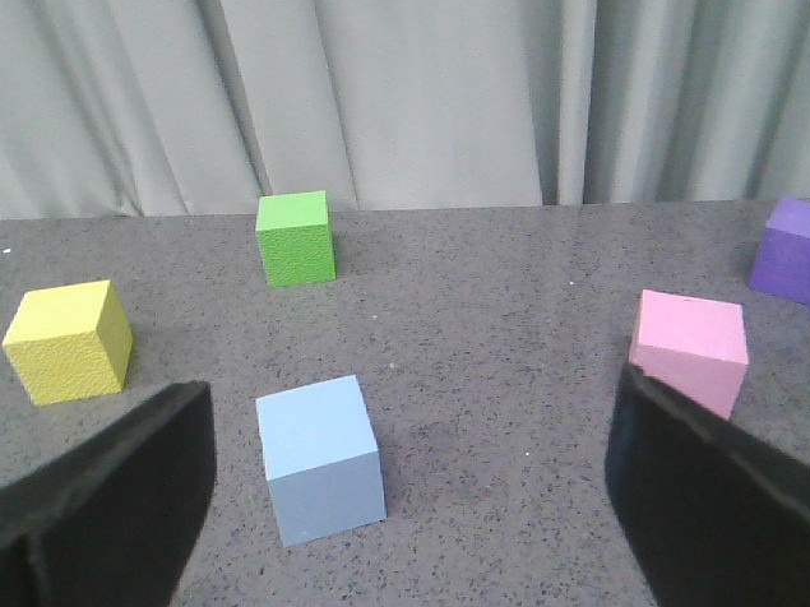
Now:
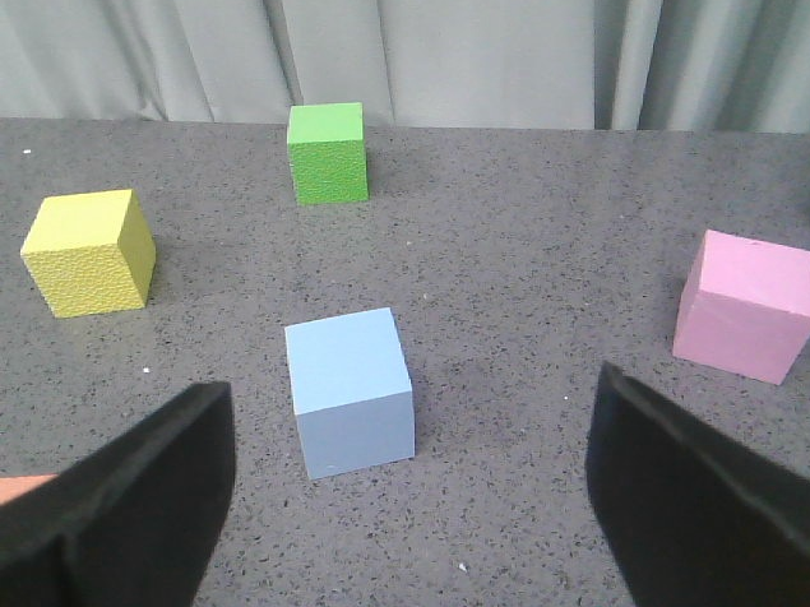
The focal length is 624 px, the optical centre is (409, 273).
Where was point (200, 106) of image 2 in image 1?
[174, 201]
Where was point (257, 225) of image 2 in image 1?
[230, 307]
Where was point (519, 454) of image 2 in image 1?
[486, 510]
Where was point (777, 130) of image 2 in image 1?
[709, 198]
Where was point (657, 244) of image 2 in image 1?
[605, 305]
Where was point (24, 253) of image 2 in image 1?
[6, 344]
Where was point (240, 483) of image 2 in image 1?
[216, 555]
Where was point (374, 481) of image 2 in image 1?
[347, 544]
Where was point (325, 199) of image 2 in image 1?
[295, 280]
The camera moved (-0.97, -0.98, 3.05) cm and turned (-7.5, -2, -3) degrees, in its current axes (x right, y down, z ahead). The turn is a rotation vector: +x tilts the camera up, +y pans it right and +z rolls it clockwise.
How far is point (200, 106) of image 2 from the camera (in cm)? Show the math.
Same point in image 1: (174, 201)
Lens distortion: small
Without the rotation = (174, 201) rotated by (7.5, 2, 3) degrees = (199, 106)
Disparity in x = 199 - 200 = -1 px, too small to triangulate
Depth ~ 63.9 cm
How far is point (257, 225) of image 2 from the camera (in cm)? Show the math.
Same point in image 1: (230, 307)
Lens distortion: small
Without the rotation = (230, 307) rotated by (7.5, 2, 3) degrees = (254, 216)
Disparity in y = 216 - 225 = -9 px, too small to triangulate
Depth ~ 51.6 cm
